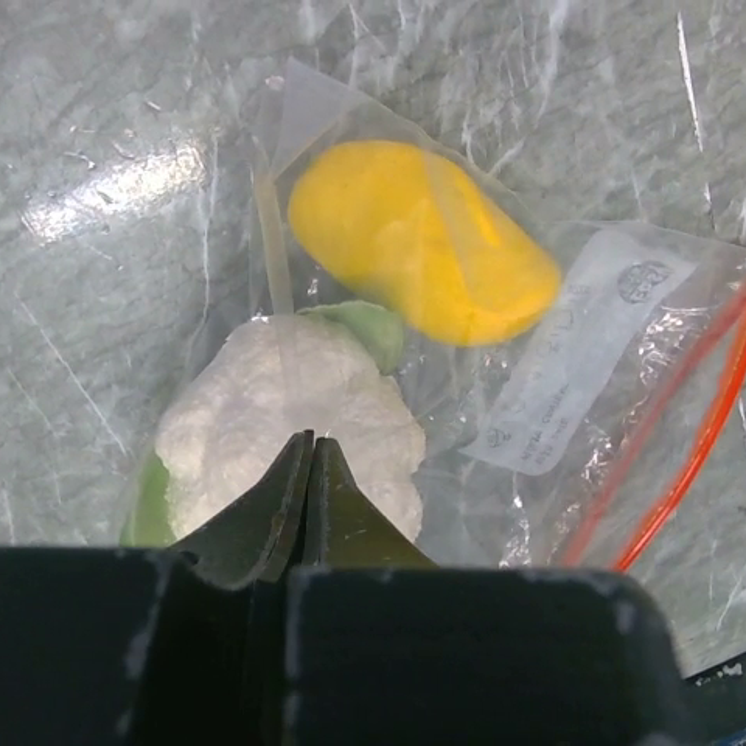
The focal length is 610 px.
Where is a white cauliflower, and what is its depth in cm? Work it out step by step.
Pixel: (289, 373)
Edge pixels: (160, 426), (420, 428)
Span in the image = sqrt((420 - 160)^2 + (428 - 426)^2) = 260 px
Real span: about 10.3 cm
Depth = focal length * real span / span in the image = 610 * 10.3 / 260 = 24.2 cm
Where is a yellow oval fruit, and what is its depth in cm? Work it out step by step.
Pixel: (390, 216)
Edge pixels: (369, 297), (477, 188)
Span in the image = sqrt((477 - 369)^2 + (297 - 188)^2) = 153 px
Real span: about 6.0 cm
Depth = focal length * real span / span in the image = 610 * 6.0 / 153 = 23.9 cm
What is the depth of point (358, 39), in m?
0.252
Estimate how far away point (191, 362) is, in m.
0.284
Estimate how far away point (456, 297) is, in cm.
23.8
